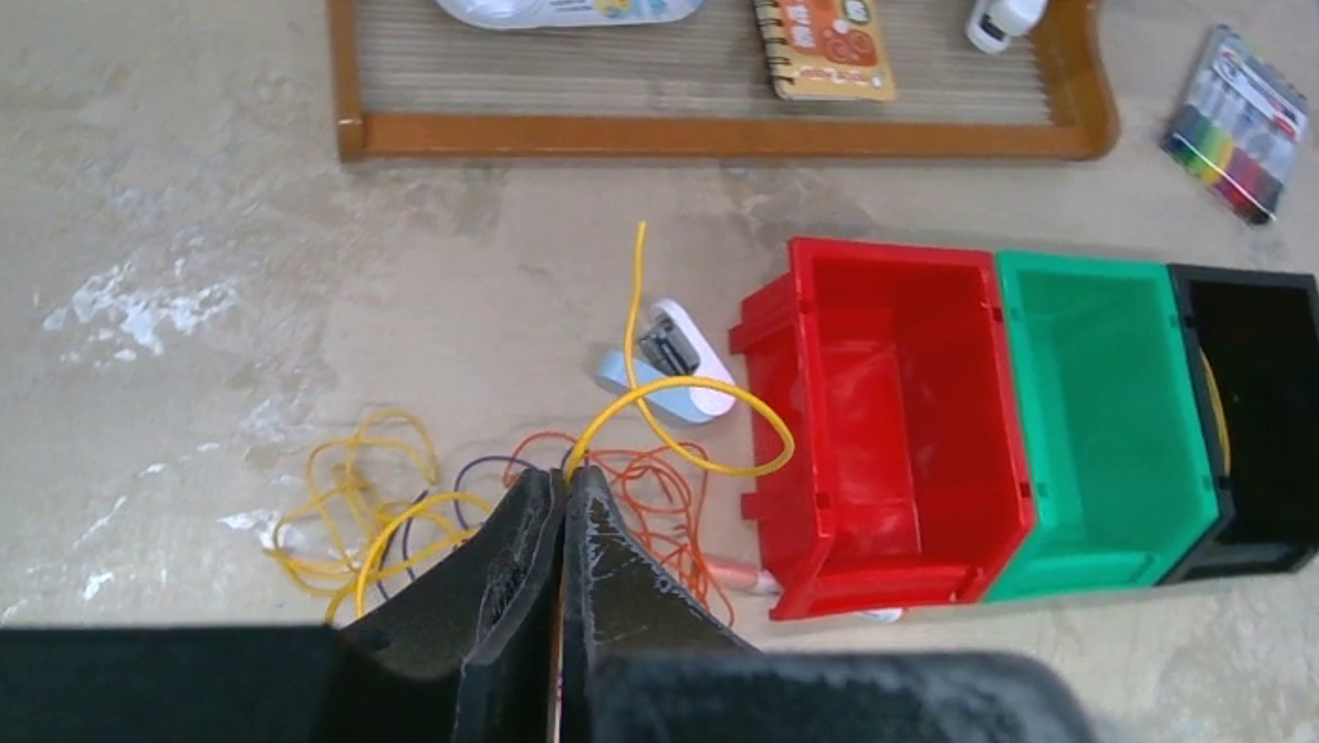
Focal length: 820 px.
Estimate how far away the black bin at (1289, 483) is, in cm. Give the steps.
Actual size: about 18.2 cm
Edge pixels: (1265, 572), (1272, 273)
Size in pixels = sqrt((1272 - 1265)^2 + (572 - 273)^2) = 299 px
Depth = focal length * actual size / size in pixels = 820 * 18.2 / 299 = 49.9 cm
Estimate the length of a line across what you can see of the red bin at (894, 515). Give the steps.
Actual size: about 18.2 cm
Edge pixels: (864, 244), (897, 605)
Size in pixels = sqrt((897 - 864)^2 + (605 - 244)^2) = 363 px
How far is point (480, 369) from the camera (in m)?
0.408
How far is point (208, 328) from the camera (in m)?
0.374
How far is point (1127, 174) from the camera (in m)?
0.579
